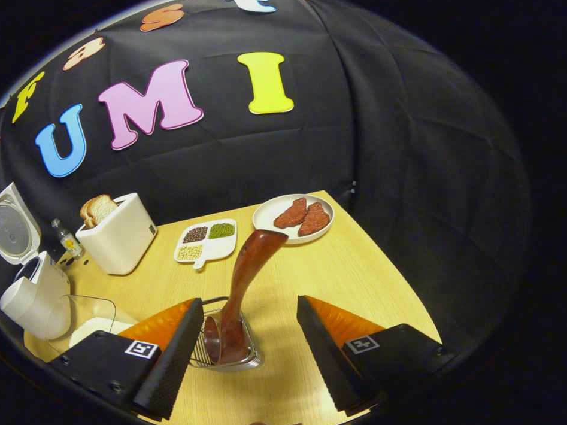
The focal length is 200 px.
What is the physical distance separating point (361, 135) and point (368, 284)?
630mm

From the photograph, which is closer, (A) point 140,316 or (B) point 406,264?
(A) point 140,316

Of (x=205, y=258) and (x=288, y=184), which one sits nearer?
(x=205, y=258)

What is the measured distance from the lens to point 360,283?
0.944ft

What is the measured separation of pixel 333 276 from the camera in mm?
311

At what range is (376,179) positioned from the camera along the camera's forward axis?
693mm

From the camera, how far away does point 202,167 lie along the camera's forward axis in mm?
584

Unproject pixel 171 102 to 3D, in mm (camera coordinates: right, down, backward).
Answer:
(-330, -406, -434)

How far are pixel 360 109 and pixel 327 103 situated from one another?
0.14 metres

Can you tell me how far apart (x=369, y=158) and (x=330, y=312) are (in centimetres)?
72.4

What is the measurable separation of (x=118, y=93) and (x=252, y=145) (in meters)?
0.55

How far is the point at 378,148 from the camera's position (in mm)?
627

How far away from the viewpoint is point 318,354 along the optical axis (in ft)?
0.26

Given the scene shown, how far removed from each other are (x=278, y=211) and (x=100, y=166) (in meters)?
0.68

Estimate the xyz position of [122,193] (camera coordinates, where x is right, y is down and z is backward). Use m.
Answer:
(-0.593, -0.090, -0.525)

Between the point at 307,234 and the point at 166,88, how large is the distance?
0.65 metres

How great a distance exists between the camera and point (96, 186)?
0.47m

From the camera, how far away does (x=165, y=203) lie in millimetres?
603

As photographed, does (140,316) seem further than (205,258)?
No

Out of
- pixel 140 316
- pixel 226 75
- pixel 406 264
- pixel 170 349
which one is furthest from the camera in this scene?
pixel 406 264

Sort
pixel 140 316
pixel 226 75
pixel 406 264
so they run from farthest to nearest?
1. pixel 406 264
2. pixel 226 75
3. pixel 140 316

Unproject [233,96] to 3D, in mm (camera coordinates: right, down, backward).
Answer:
(-135, -419, -488)

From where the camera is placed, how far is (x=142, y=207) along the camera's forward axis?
0.44 metres
